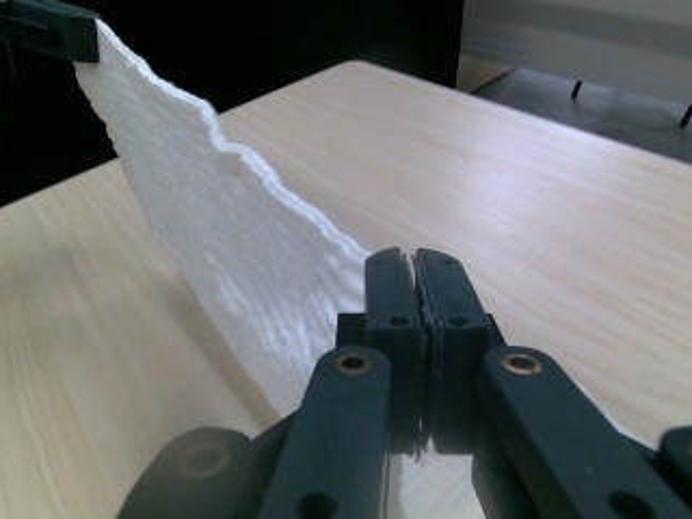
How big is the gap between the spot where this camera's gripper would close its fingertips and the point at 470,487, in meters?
0.166

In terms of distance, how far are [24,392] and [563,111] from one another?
6.382 ft

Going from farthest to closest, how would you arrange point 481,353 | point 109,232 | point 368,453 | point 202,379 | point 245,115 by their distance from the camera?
1. point 245,115
2. point 109,232
3. point 202,379
4. point 481,353
5. point 368,453

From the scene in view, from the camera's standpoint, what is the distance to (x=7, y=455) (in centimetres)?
28.6

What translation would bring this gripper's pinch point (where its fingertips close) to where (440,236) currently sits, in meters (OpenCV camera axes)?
(0.062, -0.025, 0.262)

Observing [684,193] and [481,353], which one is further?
[684,193]

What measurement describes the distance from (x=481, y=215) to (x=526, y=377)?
33.7cm

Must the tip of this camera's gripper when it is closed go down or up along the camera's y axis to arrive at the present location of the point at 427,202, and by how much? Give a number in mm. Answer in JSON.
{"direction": "up", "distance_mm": 57}

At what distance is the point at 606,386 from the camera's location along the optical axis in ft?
0.847

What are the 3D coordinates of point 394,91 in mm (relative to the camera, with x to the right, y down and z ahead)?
(62, -212, 592)

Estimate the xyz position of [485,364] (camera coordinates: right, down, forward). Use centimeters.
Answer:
(2.1, 1.5, 6.8)

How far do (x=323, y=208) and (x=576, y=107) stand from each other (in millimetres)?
1752

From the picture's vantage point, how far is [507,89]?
2.001 meters

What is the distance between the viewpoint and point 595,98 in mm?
1835

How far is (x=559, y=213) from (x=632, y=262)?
7.2 centimetres

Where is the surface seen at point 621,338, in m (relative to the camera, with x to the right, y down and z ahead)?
(0.169, 0.048, 0.279)

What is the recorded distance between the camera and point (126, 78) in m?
0.243

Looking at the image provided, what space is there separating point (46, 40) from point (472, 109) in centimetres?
41.3

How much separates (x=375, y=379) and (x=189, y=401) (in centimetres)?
26.0

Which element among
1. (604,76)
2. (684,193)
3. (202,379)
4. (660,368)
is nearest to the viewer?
(660,368)

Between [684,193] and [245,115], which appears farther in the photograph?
[245,115]

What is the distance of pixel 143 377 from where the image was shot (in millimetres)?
314

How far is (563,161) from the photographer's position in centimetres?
42.7

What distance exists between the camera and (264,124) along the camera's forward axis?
0.575 m

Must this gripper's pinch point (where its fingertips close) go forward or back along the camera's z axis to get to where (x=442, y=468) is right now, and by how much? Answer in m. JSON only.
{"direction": "forward", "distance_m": 0.127}

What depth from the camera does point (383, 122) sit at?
53.5cm

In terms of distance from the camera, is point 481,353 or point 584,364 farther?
point 584,364
